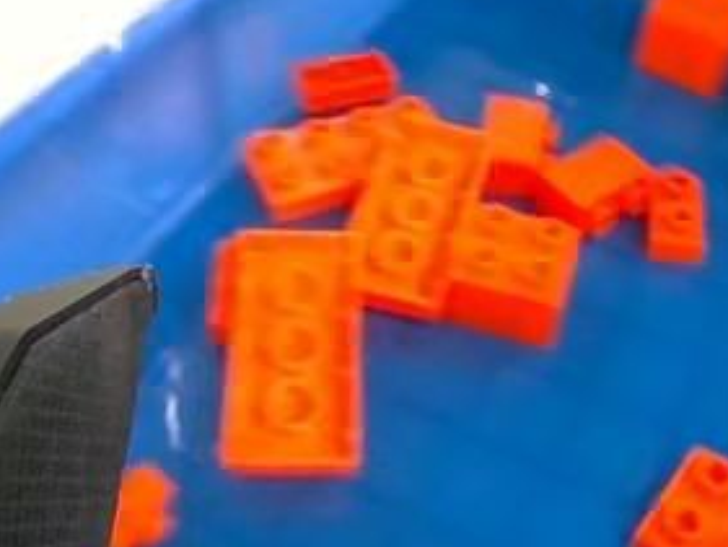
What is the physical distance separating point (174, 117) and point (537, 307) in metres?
0.108

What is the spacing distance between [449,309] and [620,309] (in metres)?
0.048

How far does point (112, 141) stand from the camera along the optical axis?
254 mm

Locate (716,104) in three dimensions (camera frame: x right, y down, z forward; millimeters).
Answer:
(118, -56, 336)

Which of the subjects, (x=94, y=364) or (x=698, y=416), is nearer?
(x=94, y=364)

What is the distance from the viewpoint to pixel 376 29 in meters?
0.356

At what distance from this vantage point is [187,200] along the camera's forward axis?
0.954ft

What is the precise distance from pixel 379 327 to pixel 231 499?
60 millimetres

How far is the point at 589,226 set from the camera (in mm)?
288

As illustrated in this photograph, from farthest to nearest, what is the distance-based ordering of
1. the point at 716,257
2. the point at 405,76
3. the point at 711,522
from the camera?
the point at 405,76, the point at 716,257, the point at 711,522

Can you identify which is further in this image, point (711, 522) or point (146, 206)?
point (146, 206)

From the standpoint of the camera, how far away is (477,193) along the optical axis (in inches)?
11.10

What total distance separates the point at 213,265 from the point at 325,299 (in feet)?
0.132

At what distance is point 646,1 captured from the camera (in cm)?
37.5

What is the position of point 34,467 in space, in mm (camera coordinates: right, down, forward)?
(-23, 14, 74)

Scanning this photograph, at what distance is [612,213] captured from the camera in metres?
0.288

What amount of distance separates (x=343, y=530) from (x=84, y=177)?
10.4cm

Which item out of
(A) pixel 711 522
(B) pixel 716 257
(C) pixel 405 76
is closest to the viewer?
(A) pixel 711 522

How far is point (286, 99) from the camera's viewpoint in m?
0.316

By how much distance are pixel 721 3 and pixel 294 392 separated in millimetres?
200

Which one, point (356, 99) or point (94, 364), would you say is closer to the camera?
point (94, 364)

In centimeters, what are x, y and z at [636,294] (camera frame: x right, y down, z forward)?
(7.5, 0.6, 27.9)

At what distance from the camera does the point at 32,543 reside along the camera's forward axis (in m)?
0.073
